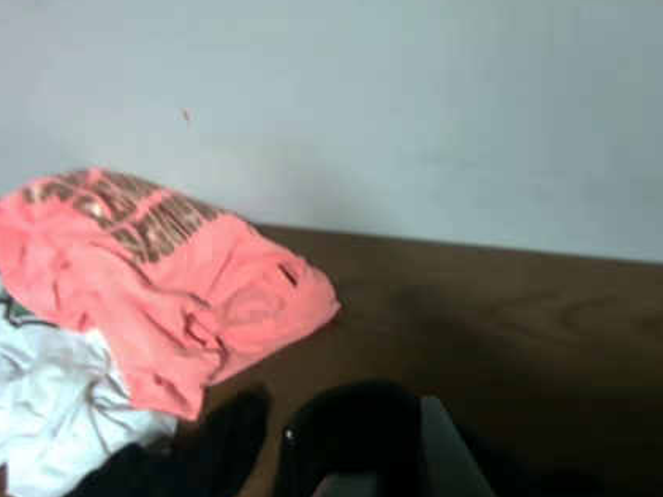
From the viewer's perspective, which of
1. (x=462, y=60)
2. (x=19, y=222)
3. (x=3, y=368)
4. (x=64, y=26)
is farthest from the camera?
(x=19, y=222)

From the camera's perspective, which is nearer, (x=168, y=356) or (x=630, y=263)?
(x=168, y=356)

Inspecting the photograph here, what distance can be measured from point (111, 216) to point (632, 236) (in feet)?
2.116

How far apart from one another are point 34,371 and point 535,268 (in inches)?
22.58

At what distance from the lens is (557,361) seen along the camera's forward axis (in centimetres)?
56.5

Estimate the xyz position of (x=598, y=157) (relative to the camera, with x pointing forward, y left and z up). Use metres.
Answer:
(0.535, -0.296, 0.101)

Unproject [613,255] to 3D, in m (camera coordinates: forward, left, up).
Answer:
(0.651, -0.379, -0.010)

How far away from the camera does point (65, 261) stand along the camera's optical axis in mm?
611

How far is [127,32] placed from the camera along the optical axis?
1.677ft

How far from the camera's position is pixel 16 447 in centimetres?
51.0

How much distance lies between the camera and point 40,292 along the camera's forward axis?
597 millimetres

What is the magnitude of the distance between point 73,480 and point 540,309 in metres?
0.519

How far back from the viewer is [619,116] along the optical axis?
492 mm

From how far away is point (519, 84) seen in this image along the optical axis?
484 mm

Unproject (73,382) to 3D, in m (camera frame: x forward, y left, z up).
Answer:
(0.529, 0.247, -0.129)

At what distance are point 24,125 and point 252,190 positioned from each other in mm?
262

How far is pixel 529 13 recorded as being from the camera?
43.1cm

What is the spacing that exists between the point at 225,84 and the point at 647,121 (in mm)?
437

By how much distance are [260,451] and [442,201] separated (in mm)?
344

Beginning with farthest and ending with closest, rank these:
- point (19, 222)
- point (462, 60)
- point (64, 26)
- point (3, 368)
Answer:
point (19, 222) → point (3, 368) → point (64, 26) → point (462, 60)

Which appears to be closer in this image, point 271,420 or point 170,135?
point 271,420

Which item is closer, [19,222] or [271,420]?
[271,420]

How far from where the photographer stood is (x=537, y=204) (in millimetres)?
603
